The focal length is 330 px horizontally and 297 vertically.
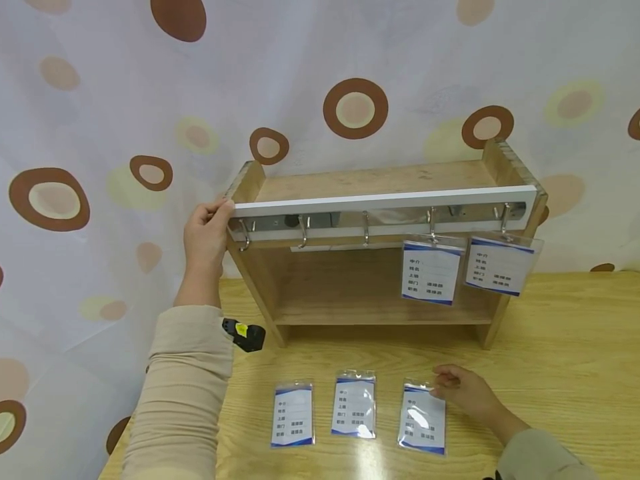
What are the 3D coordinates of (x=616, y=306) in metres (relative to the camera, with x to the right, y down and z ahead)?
(0.566, 0.141, 0.622)

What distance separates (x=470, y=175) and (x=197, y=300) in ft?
1.428

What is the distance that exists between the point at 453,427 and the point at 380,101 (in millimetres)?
570

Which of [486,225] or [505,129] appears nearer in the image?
[486,225]

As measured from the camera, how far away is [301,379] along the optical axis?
606 millimetres

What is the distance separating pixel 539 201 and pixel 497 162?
4.94 inches

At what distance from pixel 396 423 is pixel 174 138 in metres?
0.633

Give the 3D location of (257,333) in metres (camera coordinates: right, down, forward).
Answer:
(-0.072, 0.120, 0.382)

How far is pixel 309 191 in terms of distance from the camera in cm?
53.1

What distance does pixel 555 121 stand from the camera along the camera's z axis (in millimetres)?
488

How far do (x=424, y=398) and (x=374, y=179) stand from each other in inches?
16.20

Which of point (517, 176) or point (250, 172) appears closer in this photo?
point (517, 176)

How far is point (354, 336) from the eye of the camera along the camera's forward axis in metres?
0.658

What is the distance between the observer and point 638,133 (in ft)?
1.584

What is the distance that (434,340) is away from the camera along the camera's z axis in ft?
2.053

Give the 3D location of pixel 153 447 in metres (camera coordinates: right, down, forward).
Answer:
(-0.129, 0.178, 0.258)

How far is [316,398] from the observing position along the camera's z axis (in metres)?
0.576

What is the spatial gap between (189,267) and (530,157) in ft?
1.787

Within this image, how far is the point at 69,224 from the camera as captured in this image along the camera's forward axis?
47.5cm

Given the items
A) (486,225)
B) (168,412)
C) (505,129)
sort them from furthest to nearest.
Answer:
(505,129)
(486,225)
(168,412)

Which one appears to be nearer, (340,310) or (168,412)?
(168,412)

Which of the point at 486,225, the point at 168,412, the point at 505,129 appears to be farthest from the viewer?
the point at 505,129

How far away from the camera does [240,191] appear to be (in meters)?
0.500
